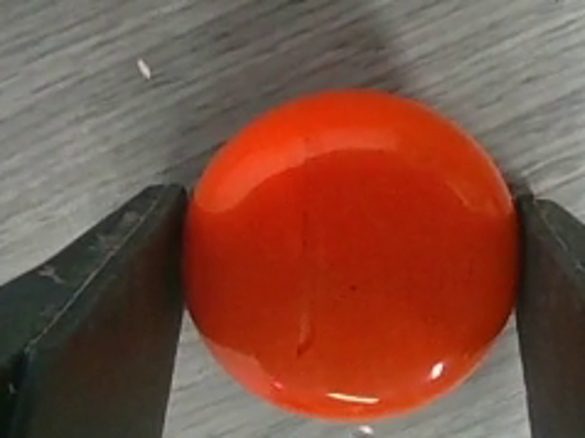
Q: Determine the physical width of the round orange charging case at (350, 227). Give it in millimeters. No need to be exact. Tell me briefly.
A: It measures about 47mm.
